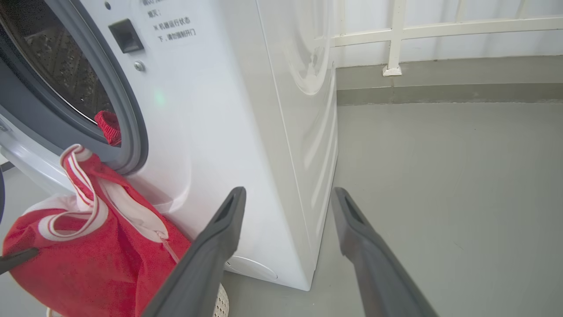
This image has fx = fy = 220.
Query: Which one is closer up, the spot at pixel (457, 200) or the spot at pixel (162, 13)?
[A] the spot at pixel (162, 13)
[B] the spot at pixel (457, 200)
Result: [A]
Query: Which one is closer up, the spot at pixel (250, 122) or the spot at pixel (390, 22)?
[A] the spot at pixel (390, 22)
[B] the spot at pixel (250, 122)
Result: [B]
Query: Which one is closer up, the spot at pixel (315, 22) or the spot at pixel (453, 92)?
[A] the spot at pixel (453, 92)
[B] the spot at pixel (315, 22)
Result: [B]
